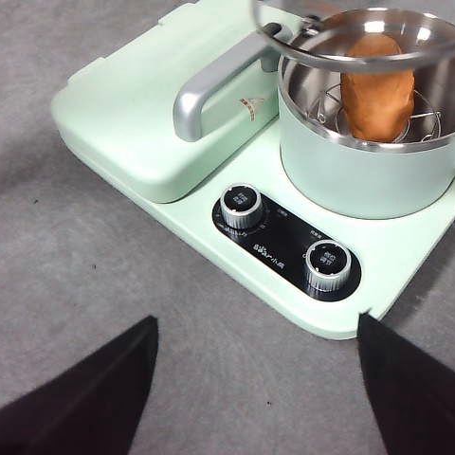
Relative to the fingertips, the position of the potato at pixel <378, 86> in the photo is higher.
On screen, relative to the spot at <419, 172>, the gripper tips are lower.
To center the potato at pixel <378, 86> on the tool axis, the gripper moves 0.089 meters right and 0.054 meters up.
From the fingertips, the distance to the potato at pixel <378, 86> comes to 0.246 meters.
